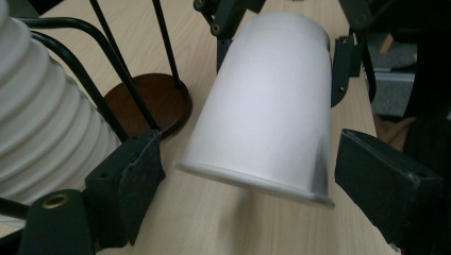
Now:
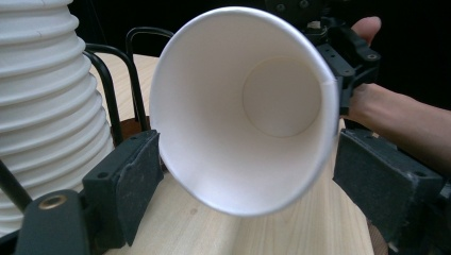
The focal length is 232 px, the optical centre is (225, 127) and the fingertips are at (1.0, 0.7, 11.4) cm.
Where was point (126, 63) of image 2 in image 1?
[92, 36]
